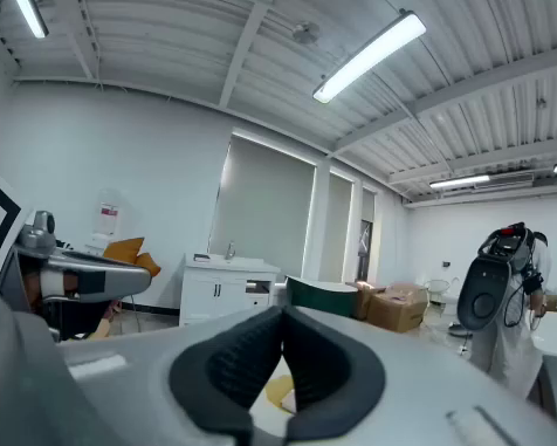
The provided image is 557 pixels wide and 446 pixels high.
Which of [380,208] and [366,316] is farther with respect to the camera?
[380,208]

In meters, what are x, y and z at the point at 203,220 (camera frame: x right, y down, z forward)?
(-0.880, -0.027, 1.976)

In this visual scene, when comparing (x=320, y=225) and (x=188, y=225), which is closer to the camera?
(x=188, y=225)

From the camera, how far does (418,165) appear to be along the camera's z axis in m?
2.531

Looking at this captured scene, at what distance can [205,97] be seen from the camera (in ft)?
5.827

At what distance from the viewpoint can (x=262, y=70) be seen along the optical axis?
1498mm

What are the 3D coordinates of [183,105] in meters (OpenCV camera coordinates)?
(-1.226, -1.491, 1.866)

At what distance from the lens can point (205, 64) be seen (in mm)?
1434

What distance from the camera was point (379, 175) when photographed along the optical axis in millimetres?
3023

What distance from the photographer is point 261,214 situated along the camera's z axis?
2379mm

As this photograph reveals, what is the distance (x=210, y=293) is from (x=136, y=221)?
1.153 metres

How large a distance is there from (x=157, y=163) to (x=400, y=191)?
14.180ft

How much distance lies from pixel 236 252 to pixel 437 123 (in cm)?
300.3

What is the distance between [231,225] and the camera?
2202mm

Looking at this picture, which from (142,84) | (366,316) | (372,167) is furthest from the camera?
(372,167)

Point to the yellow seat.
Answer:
(273, 395)

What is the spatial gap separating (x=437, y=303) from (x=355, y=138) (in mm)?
3782

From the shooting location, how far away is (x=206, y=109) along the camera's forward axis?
1.994 meters
